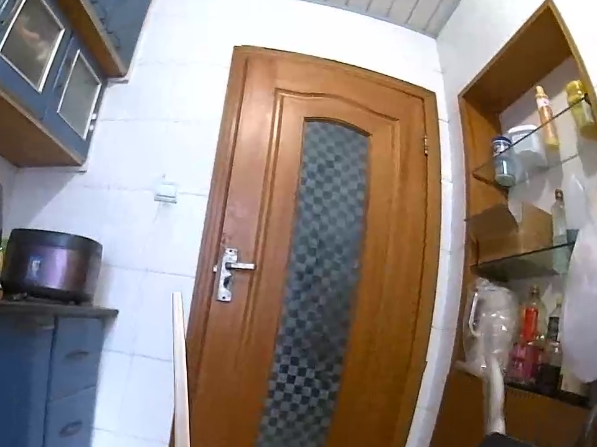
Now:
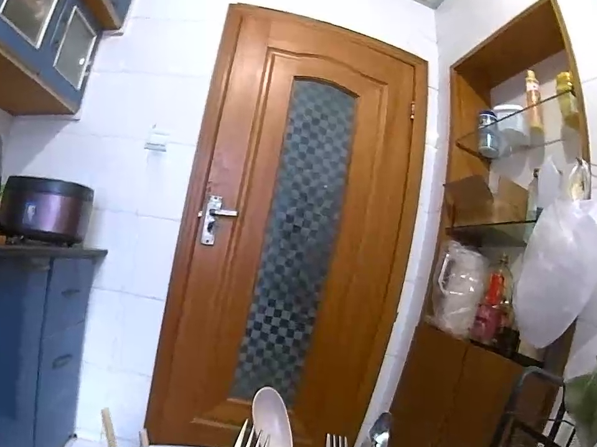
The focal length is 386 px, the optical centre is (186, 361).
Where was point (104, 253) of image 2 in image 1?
[114, 313]
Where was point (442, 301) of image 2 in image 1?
[474, 344]
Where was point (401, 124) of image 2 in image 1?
[416, 161]
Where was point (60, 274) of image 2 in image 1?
[66, 334]
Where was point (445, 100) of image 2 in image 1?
[456, 131]
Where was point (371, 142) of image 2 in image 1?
[387, 182]
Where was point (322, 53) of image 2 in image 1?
[330, 91]
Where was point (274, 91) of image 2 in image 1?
[285, 135]
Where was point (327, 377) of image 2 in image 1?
[355, 436]
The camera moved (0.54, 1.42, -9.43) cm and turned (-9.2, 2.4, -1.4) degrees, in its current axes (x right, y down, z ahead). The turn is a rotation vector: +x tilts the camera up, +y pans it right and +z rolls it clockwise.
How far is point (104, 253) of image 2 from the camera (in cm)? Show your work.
In image 1: (114, 313)
Lens distortion: small
With the camera's turn undone = (114, 313) rotated by (9.2, -2.4, 1.4) degrees = (96, 245)
Parallax in x = 96 - 104 = -8 px, too small to triangulate
Estimated depth: about 135.4 cm
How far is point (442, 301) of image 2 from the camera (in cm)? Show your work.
In image 1: (474, 344)
Lens distortion: too large to triangulate
Estimated depth: about 106.2 cm
